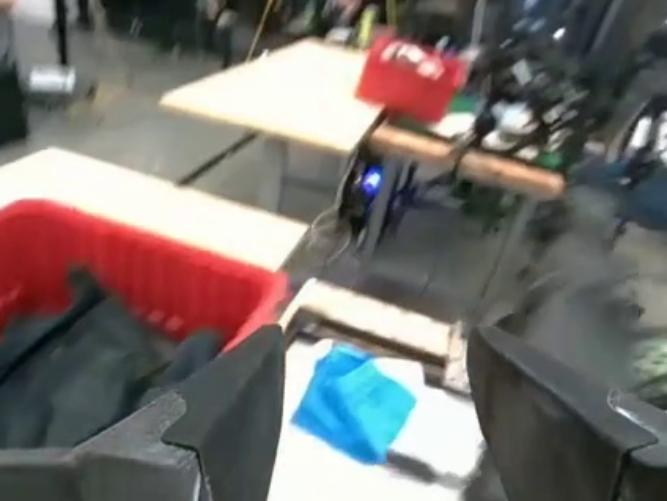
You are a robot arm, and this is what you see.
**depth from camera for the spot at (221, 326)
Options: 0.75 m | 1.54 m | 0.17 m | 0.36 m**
0.75 m

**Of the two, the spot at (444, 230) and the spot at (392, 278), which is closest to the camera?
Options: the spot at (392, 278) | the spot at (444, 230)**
the spot at (392, 278)

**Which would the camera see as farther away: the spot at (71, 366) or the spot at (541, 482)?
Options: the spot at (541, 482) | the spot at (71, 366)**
the spot at (71, 366)

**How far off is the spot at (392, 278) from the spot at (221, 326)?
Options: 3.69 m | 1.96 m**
1.96 m

